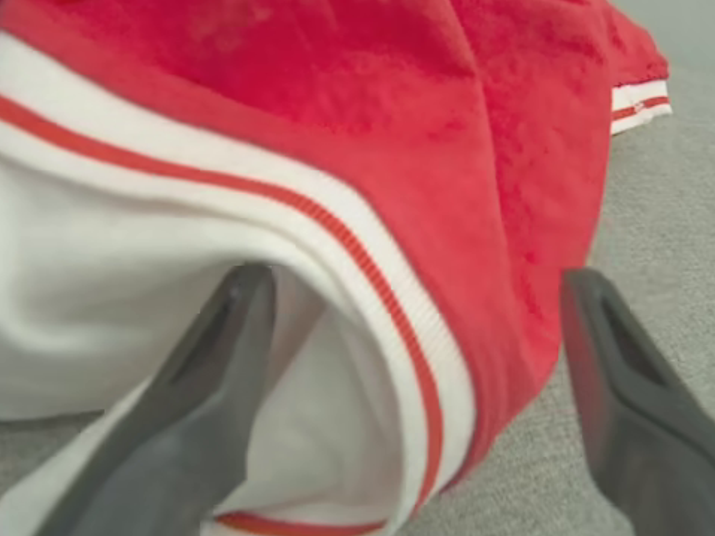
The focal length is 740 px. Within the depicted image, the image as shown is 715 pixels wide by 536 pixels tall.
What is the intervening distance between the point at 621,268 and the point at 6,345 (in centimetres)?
18.9

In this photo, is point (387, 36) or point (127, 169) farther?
point (387, 36)

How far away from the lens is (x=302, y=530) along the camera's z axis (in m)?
0.119

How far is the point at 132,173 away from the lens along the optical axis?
4.09 inches

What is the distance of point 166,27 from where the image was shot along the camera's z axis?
0.122 meters

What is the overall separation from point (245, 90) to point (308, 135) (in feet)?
0.051

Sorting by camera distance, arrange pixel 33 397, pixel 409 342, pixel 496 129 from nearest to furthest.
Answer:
1. pixel 409 342
2. pixel 33 397
3. pixel 496 129

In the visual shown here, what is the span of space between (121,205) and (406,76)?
56 millimetres

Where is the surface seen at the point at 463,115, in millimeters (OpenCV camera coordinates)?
(19, -28, 133)

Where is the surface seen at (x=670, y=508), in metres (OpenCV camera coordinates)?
(0.031, 0.024, 0.069)

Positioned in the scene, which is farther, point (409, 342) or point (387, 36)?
point (387, 36)

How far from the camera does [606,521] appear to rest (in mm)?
163

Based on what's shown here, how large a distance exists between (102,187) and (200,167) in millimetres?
14

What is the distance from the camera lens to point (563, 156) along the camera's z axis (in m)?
0.169

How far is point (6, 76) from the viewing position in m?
0.109

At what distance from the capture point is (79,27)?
11.7cm

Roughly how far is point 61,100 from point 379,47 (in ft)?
0.176

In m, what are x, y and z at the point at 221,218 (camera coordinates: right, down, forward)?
(-0.019, -0.007, 0.103)

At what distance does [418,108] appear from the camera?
13.0cm

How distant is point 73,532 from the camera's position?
67 millimetres

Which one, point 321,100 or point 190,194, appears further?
point 321,100

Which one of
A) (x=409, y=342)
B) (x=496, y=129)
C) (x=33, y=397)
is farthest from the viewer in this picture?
(x=496, y=129)

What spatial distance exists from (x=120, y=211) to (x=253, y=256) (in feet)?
0.066
